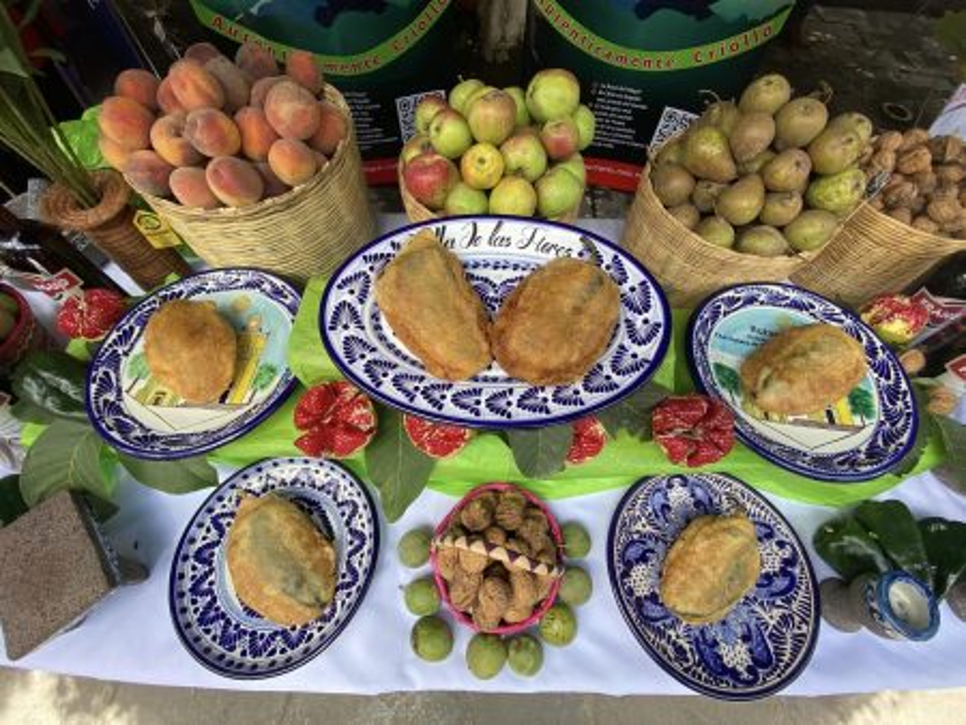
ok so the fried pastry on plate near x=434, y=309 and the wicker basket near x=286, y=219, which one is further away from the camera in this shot wicker basket
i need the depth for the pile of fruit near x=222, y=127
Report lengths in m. 0.81
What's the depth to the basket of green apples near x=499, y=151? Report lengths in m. 0.88
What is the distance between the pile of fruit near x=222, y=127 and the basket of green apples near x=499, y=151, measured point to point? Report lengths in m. 0.36
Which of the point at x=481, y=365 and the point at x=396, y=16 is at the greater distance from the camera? point at x=396, y=16
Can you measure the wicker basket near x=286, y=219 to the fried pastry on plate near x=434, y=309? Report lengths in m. 0.27
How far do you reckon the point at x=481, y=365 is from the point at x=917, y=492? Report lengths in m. 0.65
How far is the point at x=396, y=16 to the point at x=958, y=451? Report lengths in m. 1.17
